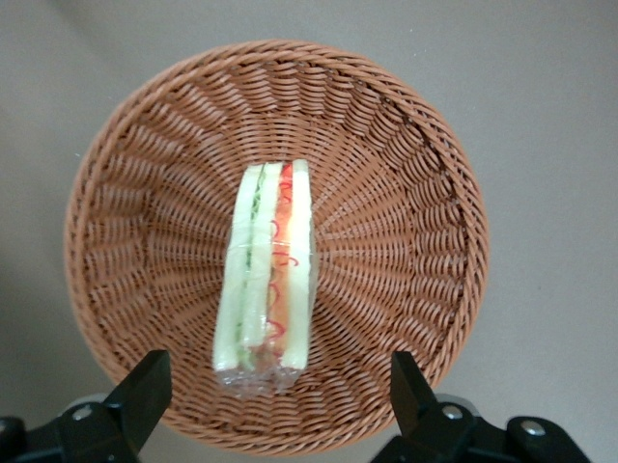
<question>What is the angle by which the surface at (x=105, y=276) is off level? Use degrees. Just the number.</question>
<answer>56</answer>
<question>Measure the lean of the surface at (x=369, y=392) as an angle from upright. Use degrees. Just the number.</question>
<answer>39</answer>
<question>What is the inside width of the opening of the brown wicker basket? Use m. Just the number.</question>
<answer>0.277</answer>
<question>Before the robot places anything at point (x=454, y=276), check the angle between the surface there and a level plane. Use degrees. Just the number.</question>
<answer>61</answer>
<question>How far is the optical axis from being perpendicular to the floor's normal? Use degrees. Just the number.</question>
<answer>84</answer>
